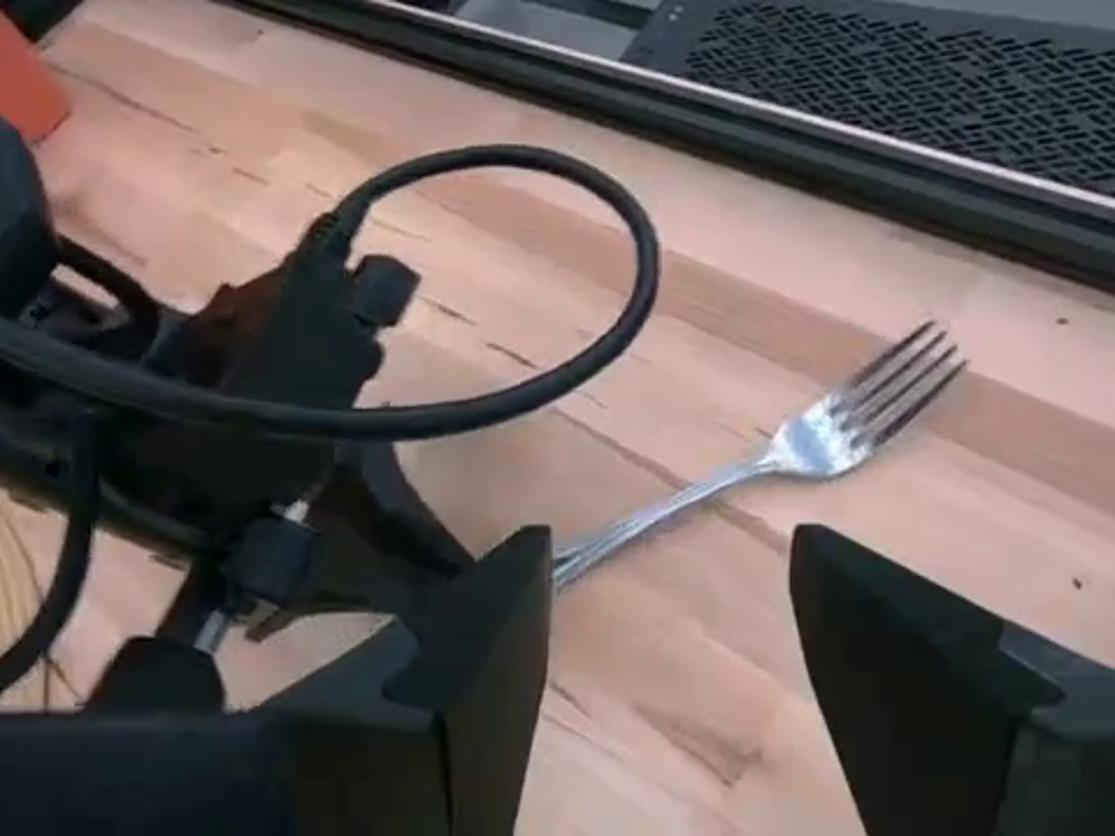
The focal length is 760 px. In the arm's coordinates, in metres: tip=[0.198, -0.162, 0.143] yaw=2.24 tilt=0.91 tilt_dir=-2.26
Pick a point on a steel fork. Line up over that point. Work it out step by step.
Steel fork: pixel (828, 435)
Going straight down, the gripper lands at: (757, 714)
Gap right in the picture ~ 0.035 m
Gap up in the picture ~ 0.094 m
Picture right, in the arm's axes = (cos(yaw), sin(yaw)) = (cos(2.24), sin(2.24)) = (-0.620, 0.784)
Picture up, in the arm's axes = (-sin(yaw), cos(yaw)) = (-0.784, -0.620)
Move = gap right * picture right + gap up * picture up = 0.035 * (-0.620, 0.784) + 0.094 * (-0.784, -0.620) = (-0.095, -0.031) m
New position = tip + move = (0.198, -0.162) + (-0.095, -0.031) = (0.103, -0.193) m
Distance to move = sqrt((-0.095)**2 + (-0.031)**2) = 0.100 m
Lined up already (within 0.02 m)? 0.100 >= 0.02, so no
